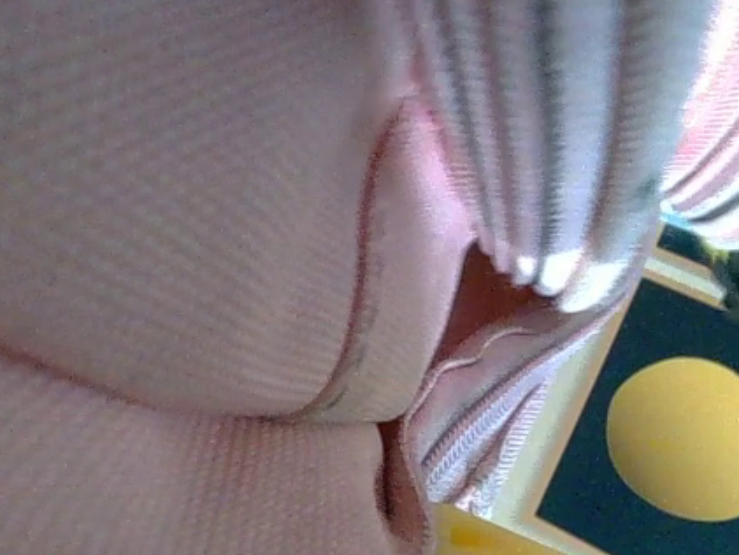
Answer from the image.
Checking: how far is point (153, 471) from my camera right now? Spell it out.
six centimetres
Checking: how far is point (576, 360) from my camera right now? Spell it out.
eighty centimetres
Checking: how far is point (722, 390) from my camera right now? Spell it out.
seventy-seven centimetres
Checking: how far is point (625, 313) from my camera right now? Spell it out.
eighty-two centimetres
